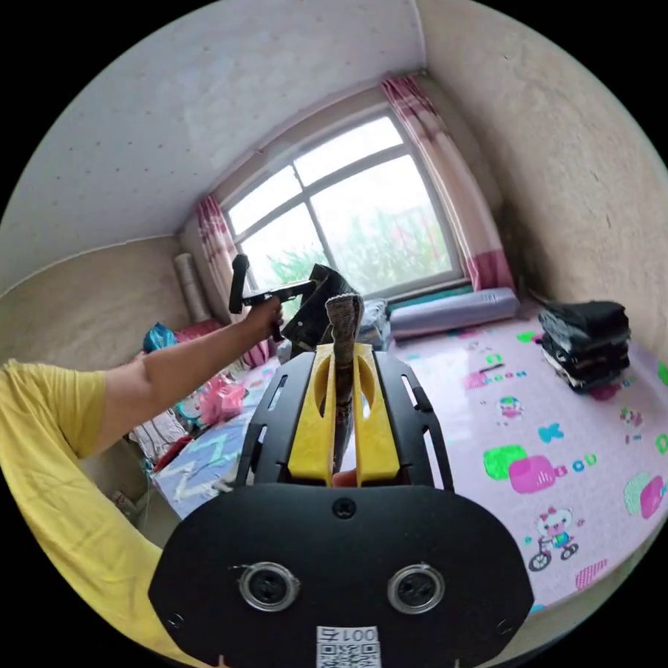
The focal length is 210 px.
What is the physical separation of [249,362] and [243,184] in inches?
76.79

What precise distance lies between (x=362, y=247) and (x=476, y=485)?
6.117ft

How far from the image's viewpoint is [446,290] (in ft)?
4.864

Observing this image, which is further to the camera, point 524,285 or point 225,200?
point 225,200

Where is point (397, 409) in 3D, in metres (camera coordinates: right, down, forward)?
(0.025, 0.030, 0.076)

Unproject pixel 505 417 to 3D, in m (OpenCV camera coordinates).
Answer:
(0.447, 0.213, 0.402)

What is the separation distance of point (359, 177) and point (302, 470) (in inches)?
81.24

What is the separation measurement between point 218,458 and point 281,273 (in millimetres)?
1928

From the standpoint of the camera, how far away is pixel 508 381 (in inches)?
20.24

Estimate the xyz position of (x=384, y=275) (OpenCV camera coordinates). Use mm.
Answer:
(454, -536, 1819)

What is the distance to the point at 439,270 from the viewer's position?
1587 mm

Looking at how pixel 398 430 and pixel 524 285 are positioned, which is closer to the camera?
pixel 398 430

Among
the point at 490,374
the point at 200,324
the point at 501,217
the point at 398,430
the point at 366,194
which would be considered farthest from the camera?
the point at 200,324

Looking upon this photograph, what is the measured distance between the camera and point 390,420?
0.073 metres

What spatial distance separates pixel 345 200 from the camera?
1675 millimetres

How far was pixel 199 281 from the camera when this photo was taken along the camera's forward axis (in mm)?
2340

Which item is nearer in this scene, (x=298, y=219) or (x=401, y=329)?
(x=401, y=329)

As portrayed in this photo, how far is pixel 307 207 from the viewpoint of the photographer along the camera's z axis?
1804 mm

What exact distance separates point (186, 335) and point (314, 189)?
1.978 metres

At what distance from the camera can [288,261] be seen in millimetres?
2135

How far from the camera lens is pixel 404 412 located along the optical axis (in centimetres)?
7.4

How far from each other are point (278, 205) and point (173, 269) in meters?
1.629

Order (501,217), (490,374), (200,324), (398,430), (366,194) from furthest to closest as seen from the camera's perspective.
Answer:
(200,324)
(366,194)
(501,217)
(490,374)
(398,430)
